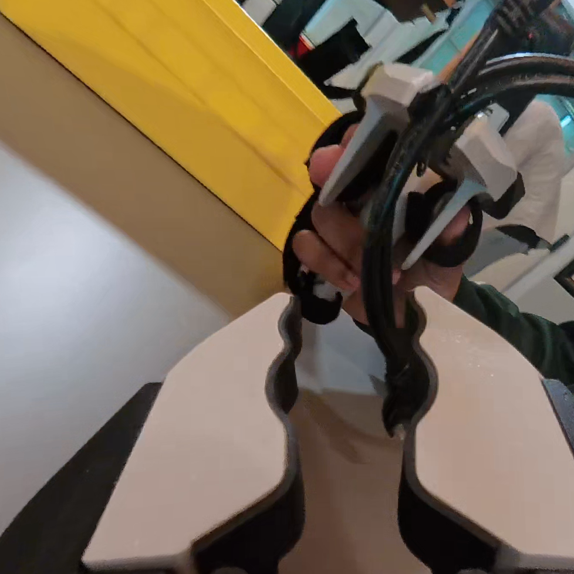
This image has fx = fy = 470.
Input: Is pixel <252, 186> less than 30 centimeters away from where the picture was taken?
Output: No.
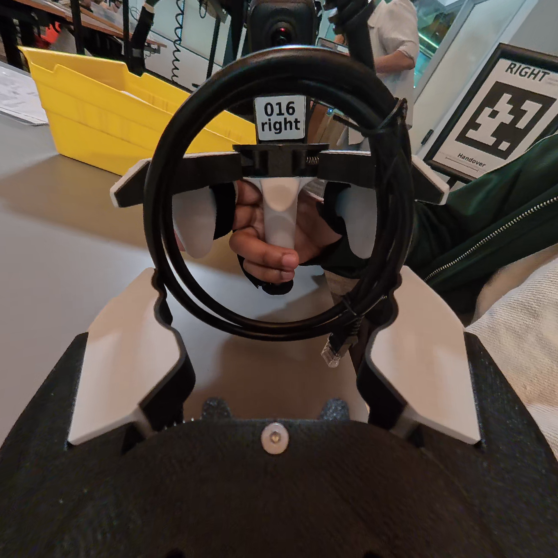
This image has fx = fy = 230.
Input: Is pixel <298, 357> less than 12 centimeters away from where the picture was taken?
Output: No.
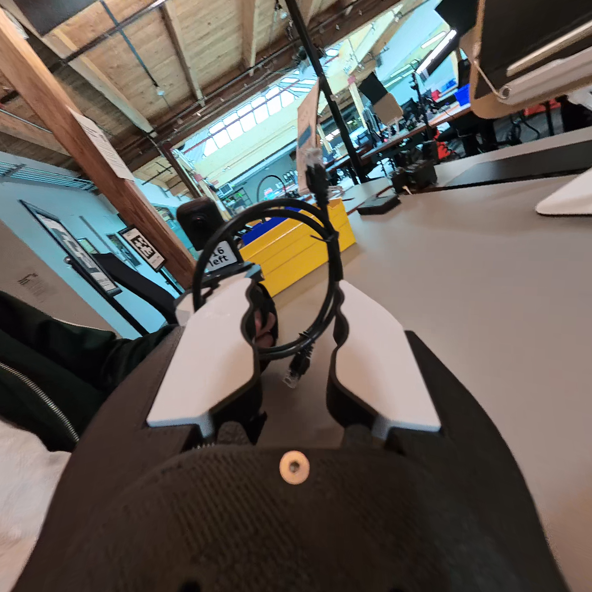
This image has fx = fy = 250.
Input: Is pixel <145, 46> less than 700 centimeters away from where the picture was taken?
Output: Yes.
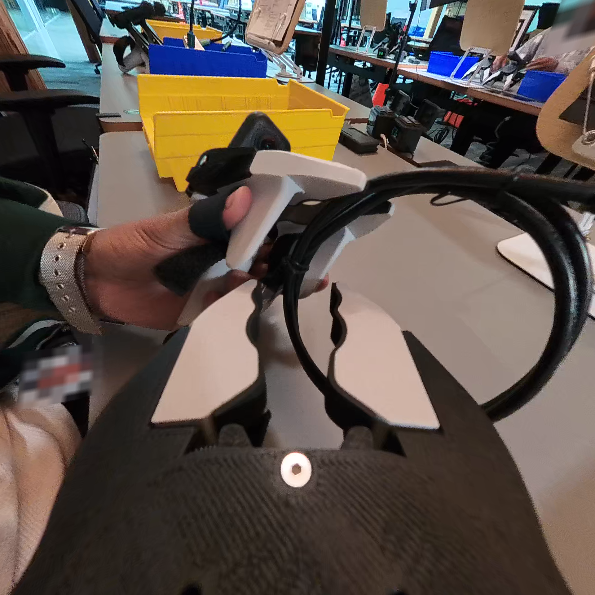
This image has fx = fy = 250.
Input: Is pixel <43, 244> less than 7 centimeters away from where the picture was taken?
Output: No.
